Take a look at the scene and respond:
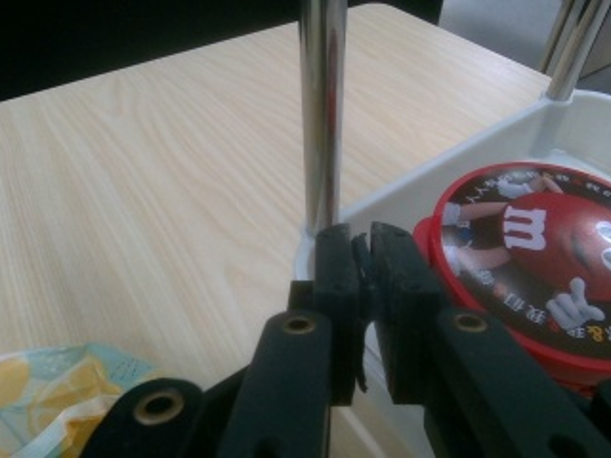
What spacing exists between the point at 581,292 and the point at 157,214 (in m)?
0.25

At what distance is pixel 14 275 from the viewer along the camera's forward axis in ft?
0.80

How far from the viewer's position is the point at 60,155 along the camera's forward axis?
318 millimetres

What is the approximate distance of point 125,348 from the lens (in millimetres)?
210

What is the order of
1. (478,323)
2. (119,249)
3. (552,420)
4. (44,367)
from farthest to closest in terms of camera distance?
(119,249) > (44,367) > (478,323) > (552,420)

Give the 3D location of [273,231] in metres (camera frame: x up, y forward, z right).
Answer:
(-0.002, 0.257, -0.019)

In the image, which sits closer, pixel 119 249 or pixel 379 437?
pixel 379 437

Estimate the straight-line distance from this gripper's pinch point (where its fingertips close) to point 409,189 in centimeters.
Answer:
7.8

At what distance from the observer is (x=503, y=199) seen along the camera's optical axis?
0.282 feet

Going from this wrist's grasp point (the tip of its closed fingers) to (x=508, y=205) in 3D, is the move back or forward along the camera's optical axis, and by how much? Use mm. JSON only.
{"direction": "back", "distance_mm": 27}

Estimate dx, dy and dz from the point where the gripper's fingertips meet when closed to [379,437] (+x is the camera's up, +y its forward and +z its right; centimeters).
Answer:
(-8.3, 6.3, 1.8)

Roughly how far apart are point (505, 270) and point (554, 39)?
5.497ft

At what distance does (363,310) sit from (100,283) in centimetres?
20.0

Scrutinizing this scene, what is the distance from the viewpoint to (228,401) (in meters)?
0.06

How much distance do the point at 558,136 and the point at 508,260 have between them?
19.9cm

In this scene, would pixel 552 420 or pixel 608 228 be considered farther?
pixel 608 228

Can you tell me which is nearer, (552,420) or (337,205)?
(552,420)

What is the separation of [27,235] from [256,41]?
11.52 inches

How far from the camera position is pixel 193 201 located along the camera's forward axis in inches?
10.95

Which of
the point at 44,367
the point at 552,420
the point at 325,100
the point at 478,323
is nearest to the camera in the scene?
the point at 552,420

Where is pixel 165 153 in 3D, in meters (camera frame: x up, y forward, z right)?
(0.056, 0.314, -0.104)

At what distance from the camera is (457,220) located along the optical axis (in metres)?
0.08

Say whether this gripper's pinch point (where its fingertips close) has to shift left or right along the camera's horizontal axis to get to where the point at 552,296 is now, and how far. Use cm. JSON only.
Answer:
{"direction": "right", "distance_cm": 3.1}

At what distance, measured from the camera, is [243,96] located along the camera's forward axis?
36.5 centimetres

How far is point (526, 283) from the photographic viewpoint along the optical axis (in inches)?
2.91

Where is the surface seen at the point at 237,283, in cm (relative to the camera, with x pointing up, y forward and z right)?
(-3.0, 23.3, -3.7)
